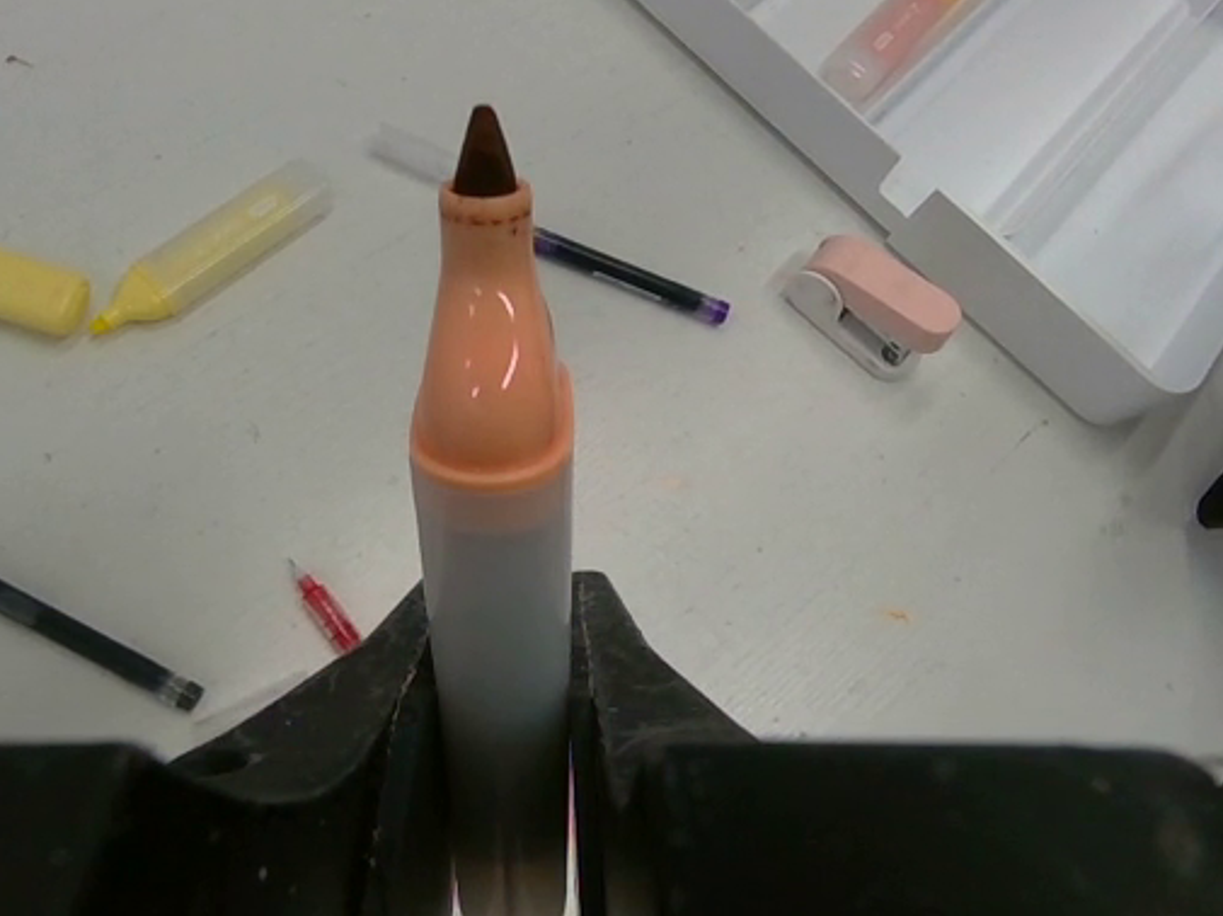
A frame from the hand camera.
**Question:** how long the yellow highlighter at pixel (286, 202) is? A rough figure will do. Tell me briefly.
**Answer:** 10 cm, roughly.

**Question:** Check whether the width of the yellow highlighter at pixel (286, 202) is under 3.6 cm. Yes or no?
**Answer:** Yes

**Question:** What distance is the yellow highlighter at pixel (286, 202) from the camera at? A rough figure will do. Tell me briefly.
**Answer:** The depth is 37 cm.

